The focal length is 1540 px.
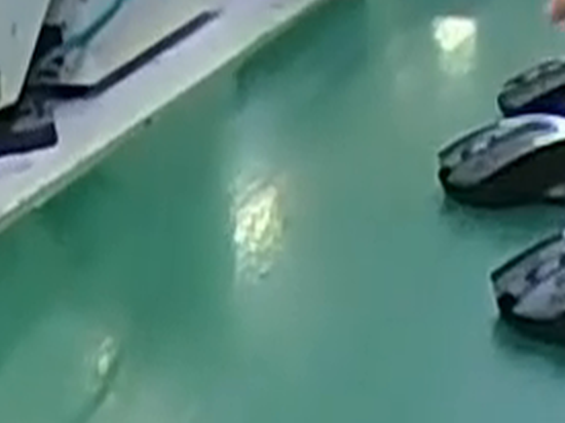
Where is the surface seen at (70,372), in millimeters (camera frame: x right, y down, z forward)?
(-128, 98, 932)

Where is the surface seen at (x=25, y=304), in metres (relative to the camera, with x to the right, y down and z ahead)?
(-0.153, 0.056, 0.913)

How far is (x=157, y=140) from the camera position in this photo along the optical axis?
104.5 cm

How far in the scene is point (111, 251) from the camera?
987 millimetres

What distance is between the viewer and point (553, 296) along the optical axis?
70.8 centimetres

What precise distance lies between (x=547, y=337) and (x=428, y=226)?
20.1cm

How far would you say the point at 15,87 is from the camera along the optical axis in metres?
0.98

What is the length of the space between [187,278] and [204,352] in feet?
0.17

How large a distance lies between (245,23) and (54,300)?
53.4 centimetres

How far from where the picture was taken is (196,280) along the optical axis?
1.04 m

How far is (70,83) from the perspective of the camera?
3.752 ft

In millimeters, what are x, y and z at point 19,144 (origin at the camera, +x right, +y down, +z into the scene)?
(-175, -44, 1014)

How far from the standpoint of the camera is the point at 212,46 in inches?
53.00

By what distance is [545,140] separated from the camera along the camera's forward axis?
891 mm

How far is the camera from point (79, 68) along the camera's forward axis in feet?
3.77
